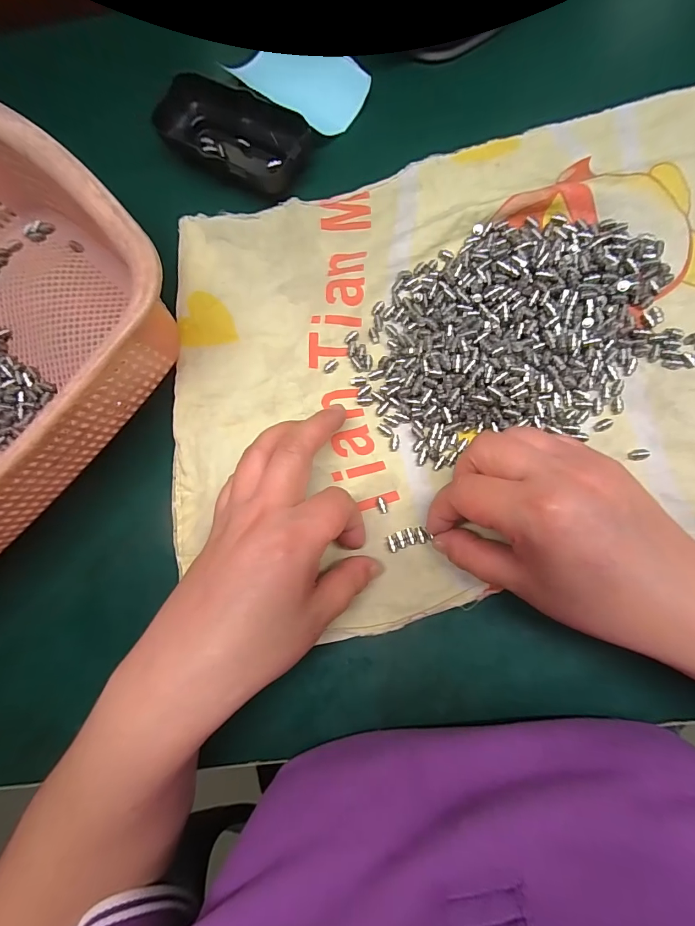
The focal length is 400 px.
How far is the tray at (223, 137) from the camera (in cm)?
27.7
